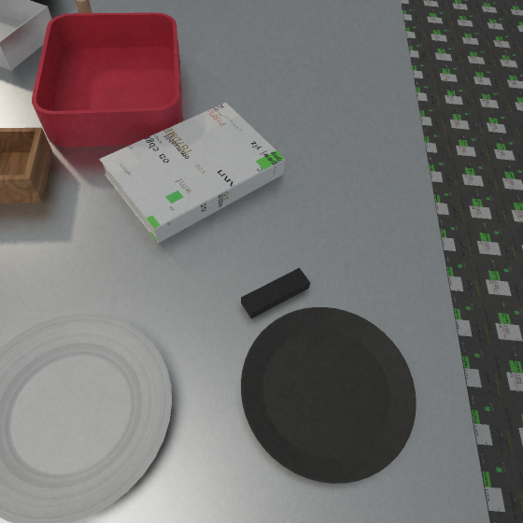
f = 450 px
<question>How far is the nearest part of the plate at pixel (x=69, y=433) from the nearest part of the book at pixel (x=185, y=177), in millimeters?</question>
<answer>113</answer>
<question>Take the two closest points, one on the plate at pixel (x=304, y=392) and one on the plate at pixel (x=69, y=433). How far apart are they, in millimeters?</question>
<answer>67</answer>
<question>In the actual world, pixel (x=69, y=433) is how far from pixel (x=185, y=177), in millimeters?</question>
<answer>317</answer>
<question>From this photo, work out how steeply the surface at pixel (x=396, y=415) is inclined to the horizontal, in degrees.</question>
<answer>26</answer>
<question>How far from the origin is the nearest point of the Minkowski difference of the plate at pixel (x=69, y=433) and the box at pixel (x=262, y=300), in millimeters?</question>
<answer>105</answer>
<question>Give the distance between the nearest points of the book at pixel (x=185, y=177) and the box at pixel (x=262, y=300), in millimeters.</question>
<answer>125</answer>
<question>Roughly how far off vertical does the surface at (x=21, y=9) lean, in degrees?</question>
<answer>0</answer>
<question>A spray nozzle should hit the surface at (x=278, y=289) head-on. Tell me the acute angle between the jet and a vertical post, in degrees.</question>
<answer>0</answer>
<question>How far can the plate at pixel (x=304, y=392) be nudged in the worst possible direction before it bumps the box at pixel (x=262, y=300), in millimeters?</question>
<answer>19</answer>
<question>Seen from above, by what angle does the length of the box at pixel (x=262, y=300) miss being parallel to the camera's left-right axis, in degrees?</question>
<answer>31</answer>
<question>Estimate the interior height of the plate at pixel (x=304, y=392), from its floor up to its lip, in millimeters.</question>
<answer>11</answer>
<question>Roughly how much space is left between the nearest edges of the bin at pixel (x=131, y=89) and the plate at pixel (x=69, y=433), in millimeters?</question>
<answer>268</answer>
